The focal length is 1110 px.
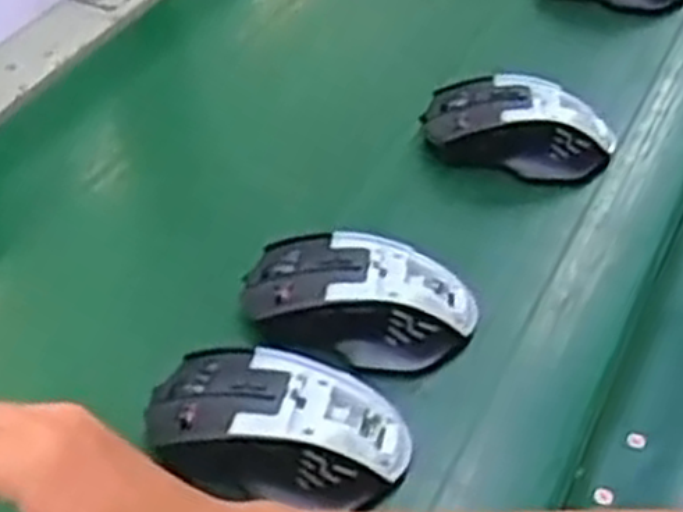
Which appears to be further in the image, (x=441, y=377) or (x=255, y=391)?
(x=441, y=377)

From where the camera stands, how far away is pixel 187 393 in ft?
1.642

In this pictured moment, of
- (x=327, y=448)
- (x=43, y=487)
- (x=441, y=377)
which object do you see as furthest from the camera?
(x=441, y=377)

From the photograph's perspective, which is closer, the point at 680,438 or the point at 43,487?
the point at 43,487

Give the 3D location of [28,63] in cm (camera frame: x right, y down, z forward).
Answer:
(-20.7, -12.8, 73.9)

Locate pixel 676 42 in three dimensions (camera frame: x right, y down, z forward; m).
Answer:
(0.237, -0.151, 0.774)

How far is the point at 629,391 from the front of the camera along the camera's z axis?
1.786 ft

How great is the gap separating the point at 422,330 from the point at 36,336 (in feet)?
0.755

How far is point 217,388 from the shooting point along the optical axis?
495 millimetres

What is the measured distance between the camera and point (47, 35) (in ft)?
2.491

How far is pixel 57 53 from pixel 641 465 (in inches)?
18.30

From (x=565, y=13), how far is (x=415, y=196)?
0.242 meters

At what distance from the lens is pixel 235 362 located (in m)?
0.512

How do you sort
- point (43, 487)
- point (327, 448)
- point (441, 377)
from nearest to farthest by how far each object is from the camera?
1. point (43, 487)
2. point (327, 448)
3. point (441, 377)

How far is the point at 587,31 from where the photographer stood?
2.600ft

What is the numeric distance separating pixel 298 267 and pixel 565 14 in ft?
1.189

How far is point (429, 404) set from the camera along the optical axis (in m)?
0.533

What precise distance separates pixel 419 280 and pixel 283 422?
0.116 meters

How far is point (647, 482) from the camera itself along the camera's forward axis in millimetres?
506

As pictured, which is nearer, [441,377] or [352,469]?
[352,469]

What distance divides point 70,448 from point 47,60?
0.418 m

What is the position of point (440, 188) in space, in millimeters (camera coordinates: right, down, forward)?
(59, -40, 662)

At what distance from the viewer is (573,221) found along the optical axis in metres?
0.644
